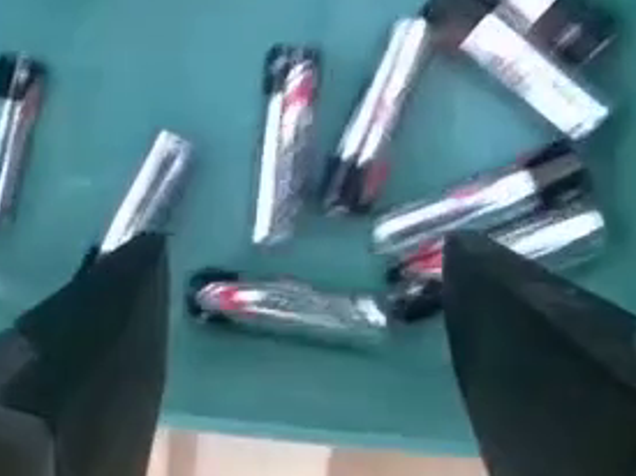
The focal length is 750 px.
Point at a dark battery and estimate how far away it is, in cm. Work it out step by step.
Position in the image: (294, 63)
Edge pixels: (279, 240), (294, 47)
Span in pixels = sqrt((294 - 279)^2 + (240 - 47)^2) = 194 px
Real span ≈ 4.9 cm
Depth = focal length * real span / span in pixels = 750 * 4.9 / 194 = 18.9 cm
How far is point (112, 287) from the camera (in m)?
0.08
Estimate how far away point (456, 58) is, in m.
0.18
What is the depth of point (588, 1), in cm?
17.4
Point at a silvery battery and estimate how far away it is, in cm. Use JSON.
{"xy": [468, 28], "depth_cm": 18.0}
